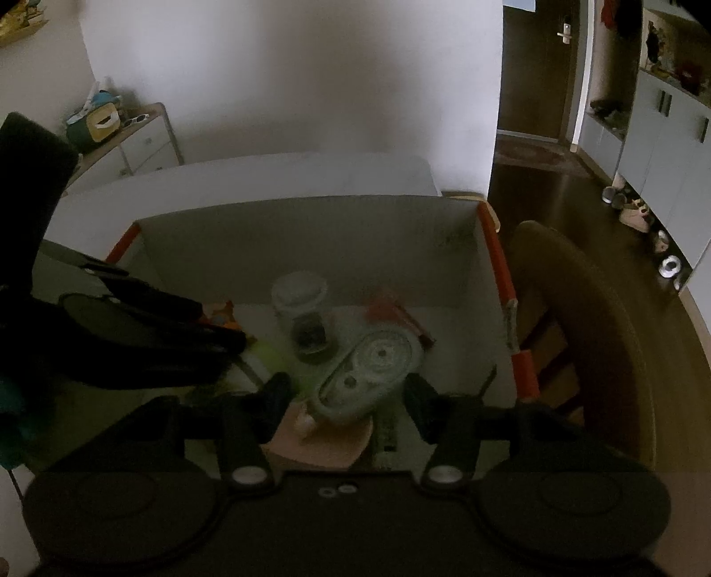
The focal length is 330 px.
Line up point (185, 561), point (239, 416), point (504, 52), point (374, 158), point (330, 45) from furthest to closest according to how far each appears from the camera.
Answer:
point (504, 52), point (330, 45), point (374, 158), point (239, 416), point (185, 561)

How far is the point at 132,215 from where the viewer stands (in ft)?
1.544

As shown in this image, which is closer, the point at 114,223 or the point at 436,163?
the point at 114,223

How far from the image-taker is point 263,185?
1.505ft

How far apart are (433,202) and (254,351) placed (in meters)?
0.152

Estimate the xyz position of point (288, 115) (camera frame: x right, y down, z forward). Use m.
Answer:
(-0.215, -0.688, 1.064)

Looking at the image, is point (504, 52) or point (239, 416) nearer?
point (239, 416)

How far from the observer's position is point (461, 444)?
0.226 ft

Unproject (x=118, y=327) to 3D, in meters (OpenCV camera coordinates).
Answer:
(-0.088, 0.010, 0.106)

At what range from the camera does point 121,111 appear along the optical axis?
0.927 metres

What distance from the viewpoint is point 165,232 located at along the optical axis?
0.244m

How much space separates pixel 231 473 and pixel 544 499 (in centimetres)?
5.9

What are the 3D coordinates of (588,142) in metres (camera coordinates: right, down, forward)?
(1.917, -1.275, 1.885)

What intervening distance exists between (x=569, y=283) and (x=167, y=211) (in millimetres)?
548

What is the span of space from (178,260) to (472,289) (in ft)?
0.797

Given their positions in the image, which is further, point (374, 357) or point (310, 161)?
point (310, 161)

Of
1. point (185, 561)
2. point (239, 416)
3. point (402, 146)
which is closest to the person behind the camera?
point (185, 561)

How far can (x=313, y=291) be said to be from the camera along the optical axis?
8.32 inches

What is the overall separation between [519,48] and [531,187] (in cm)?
120.3

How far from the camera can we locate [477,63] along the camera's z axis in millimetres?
815

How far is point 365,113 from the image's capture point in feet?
3.391

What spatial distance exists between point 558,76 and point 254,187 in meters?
2.788

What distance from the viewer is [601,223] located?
4.971 ft
